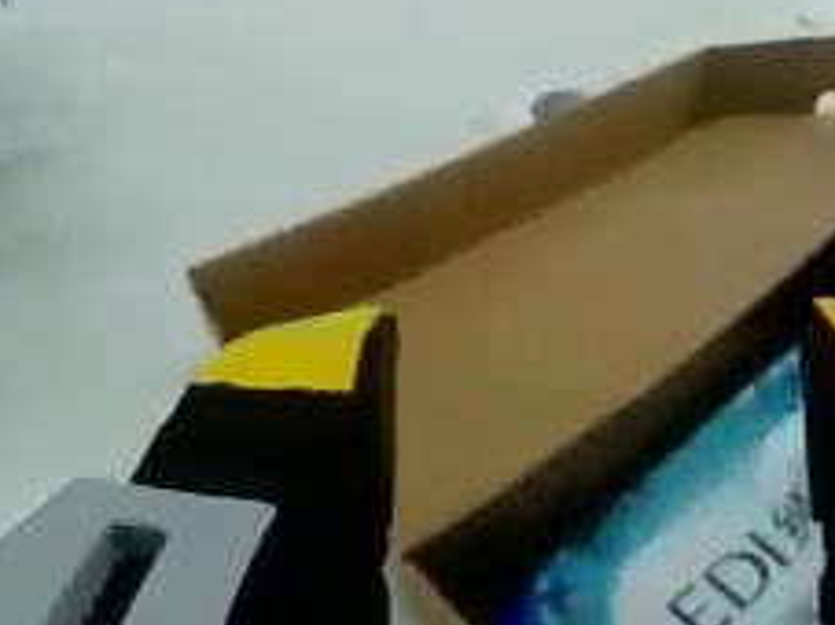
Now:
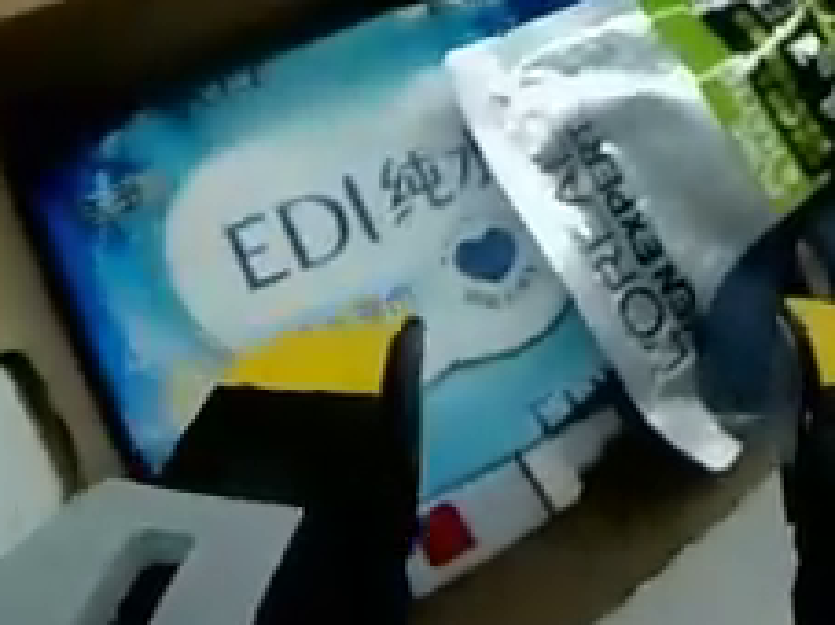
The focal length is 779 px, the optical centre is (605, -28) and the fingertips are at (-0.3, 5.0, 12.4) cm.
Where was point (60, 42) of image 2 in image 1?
[487, 521]
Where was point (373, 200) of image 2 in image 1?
[775, 539]
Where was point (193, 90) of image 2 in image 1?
[595, 520]
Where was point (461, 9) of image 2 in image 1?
[777, 376]
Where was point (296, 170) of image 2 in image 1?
[705, 543]
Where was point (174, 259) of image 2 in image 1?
out of view
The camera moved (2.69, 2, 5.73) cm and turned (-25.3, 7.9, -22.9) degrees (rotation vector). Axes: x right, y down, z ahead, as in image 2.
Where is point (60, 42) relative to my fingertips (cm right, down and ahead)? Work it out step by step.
Match in image 1: (487, 521)
Lens distortion: too large to triangulate
Depth by eye ≈ 13.5 cm
Right of the camera ≈ -11.5 cm
Down from the camera ≈ 1.5 cm
Offset = (right, down, depth) - fingertips = (-11.5, 1.5, 13.5) - (-0.3, 5.0, 12.4) = (-11.2, -3.5, 1.1) cm
If I closed now, would that point be between the fingertips? no
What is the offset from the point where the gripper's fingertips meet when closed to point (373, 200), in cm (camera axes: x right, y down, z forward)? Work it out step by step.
Match in image 1: (775, 539)
Lens distortion: large, but it has little effect on this depth
Corrected for the turn = (775, 539) rotated by (25.3, -7.9, 22.9) degrees = (517, 123)
Parallax in x = 517 - 373 = 144 px
Pixels from centre = 517 - 605 = -88 px
Depth = (focal length · move right - pixels from centre · move ahead) / parallax = (779 · 2.69 - (-88) · 5.73) / 144 = (2095.51 - (-504.24)) / 144 = 2599.75 / 144 = 18.1 cm
Right of the camera ≈ -5.8 cm
Down from the camera ≈ 5.6 cm
Offset = (right, down, depth) - fingertips = (-5.8, 5.6, 18.1) - (-0.3, 5.0, 12.4) = (-5.5, 0.6, 5.7) cm
If I closed now, would that point be between the fingertips? no
